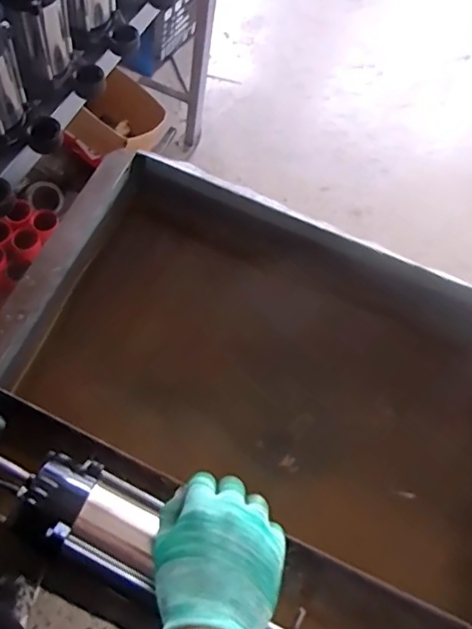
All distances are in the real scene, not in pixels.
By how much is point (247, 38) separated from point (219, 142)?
460mm

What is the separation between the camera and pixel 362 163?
197.2 centimetres

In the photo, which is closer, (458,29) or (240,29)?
(240,29)

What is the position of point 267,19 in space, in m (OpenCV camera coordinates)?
(0.125, -1.138, 2.004)

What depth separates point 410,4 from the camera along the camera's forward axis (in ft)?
7.299

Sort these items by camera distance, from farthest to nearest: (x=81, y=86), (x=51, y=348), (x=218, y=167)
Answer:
1. (x=218, y=167)
2. (x=51, y=348)
3. (x=81, y=86)

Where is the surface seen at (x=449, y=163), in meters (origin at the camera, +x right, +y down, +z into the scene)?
(0.749, -0.548, 2.005)

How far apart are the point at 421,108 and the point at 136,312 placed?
1566mm

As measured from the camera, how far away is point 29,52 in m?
0.771

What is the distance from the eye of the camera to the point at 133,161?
86.5 cm

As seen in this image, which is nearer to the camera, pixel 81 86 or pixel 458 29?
pixel 81 86

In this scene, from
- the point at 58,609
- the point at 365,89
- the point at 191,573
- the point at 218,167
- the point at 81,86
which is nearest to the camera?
the point at 191,573

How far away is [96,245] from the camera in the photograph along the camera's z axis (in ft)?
2.829

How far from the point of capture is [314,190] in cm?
191.8

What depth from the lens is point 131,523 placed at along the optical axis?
1.907ft

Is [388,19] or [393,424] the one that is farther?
[388,19]

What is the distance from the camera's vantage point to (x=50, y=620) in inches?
50.13

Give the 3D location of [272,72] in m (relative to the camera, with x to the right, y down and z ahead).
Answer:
(0.139, -0.909, 1.975)

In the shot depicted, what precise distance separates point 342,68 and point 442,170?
0.534 metres

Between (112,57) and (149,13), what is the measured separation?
0.145m

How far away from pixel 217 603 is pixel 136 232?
634 mm

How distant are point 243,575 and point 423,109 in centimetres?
198.3

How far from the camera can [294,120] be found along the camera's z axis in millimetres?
1965
